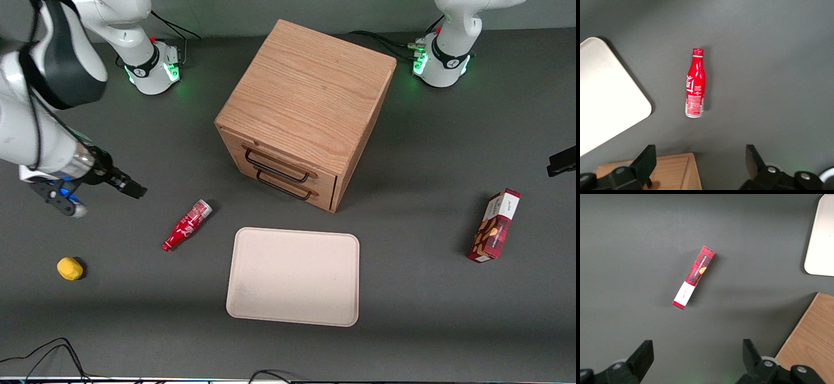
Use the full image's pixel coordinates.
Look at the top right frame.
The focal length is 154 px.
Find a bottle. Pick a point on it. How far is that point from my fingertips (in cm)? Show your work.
Where the fingertips would meet: at (699, 147), depth ≈ 15.5 cm
Bottle: at (694, 85), depth ≈ 39.9 cm
Ahead = object depth - fingertip depth = 39.9 - 15.5 = 24.4 cm
Right of the fingertips ≈ -2.8 cm
Down from the fingertips ≈ -7.8 cm
Total distance = sqrt(ahead^2 + right^2 + down^2) = sqrt(24.4^2 + (-2.8)^2 + (-7.8)^2) = 25.8 cm
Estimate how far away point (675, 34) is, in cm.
41.4
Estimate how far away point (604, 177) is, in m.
0.10
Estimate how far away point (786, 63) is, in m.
0.43
